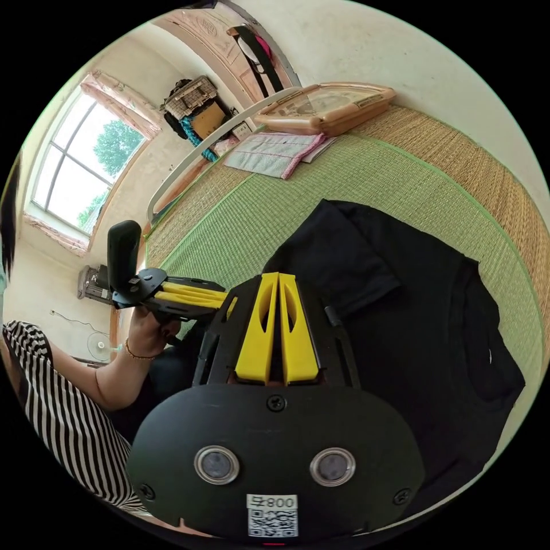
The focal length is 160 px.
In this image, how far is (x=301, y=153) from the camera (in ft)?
1.22

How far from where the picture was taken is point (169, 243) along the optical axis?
578mm

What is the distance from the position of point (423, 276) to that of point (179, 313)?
1.230 feet

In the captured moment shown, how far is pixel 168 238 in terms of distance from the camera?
23.53 inches

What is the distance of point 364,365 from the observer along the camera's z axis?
0.20m

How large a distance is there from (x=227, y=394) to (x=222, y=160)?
35.10 inches

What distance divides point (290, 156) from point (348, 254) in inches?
14.13

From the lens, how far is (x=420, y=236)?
0.678 feet

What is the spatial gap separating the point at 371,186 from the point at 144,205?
3.68 metres

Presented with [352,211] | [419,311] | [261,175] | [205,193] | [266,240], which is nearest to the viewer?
[419,311]

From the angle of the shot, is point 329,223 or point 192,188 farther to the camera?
point 192,188

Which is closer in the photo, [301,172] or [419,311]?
[419,311]

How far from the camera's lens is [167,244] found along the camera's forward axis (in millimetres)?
583

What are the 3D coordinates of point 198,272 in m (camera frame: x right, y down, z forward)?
(-0.226, -0.018, 0.427)

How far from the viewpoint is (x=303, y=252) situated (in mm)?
290

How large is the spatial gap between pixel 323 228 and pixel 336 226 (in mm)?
24

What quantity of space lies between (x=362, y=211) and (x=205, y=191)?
62.5 centimetres

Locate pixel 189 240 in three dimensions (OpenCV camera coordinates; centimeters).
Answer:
(-31.1, -13.6, 50.7)

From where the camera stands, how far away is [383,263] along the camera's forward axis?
22.7 centimetres

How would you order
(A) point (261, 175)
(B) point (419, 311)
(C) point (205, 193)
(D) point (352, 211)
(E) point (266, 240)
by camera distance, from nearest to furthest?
(B) point (419, 311) < (D) point (352, 211) < (E) point (266, 240) < (A) point (261, 175) < (C) point (205, 193)

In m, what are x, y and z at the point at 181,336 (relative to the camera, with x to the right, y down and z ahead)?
(-0.245, 0.144, 0.354)

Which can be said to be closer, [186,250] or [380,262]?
[380,262]

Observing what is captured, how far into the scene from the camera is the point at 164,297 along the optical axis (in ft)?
0.68
